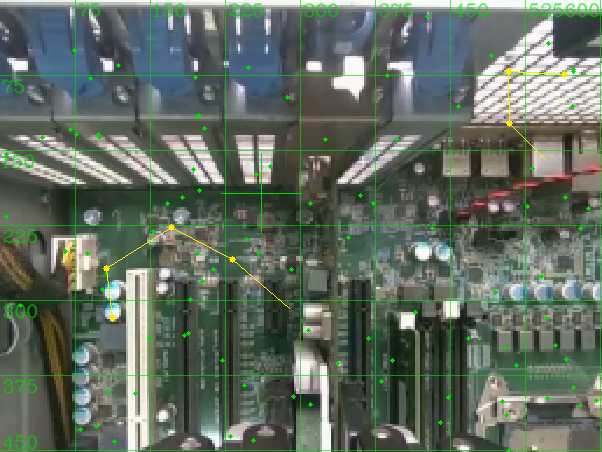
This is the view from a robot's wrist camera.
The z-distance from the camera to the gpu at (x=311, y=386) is 0.14 m.
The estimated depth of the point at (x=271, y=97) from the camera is 0.11 m.
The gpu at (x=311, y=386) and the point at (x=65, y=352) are 0.12 m apart.
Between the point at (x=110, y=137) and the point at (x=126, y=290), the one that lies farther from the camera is the point at (x=126, y=290).
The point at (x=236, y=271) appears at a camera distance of 0.21 m.
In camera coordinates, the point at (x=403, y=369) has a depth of 0.20 m.
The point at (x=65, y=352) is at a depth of 0.20 m.
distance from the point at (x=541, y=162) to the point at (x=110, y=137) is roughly 0.17 m
